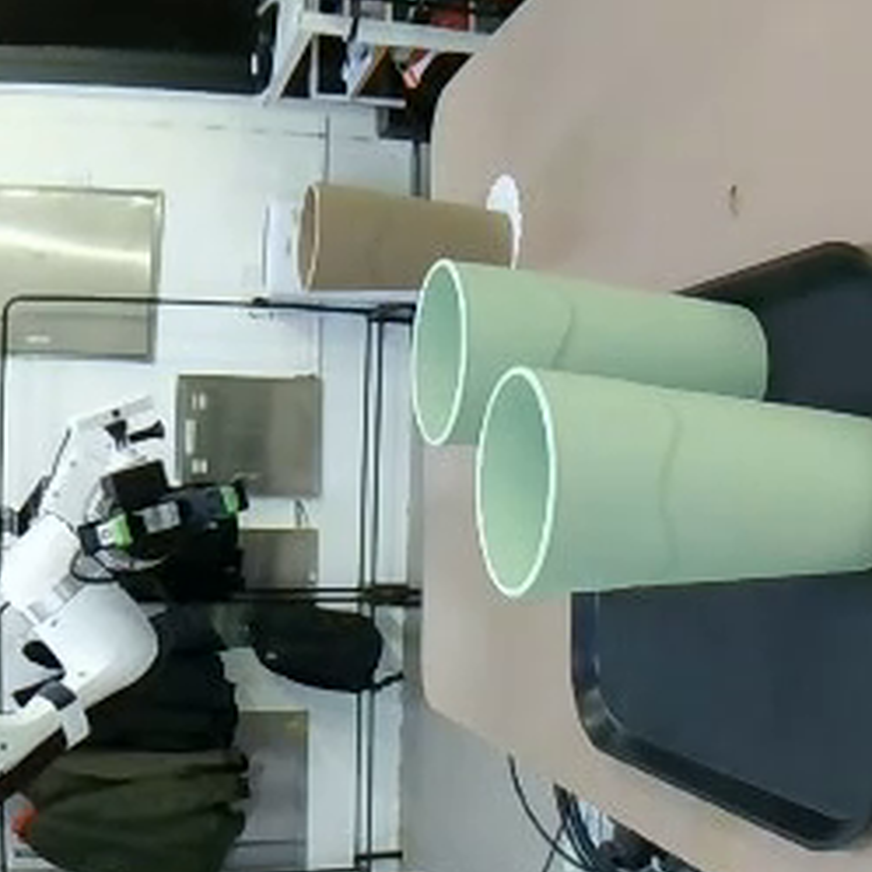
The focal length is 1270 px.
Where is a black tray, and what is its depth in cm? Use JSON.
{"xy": [754, 691], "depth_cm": 61.3}
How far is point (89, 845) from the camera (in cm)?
400.1
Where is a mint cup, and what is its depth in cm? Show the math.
Pixel: (614, 481)
Edges: (686, 393), (686, 583)
Apparent size = 583 - 393 = 190 px
Actual size ~ 7.1 cm
Distance from the camera = focal length * actual size / apparent size = 1270 * 7.1 / 190 = 47.5 cm
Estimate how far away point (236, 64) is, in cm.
430.8
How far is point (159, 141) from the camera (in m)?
4.196
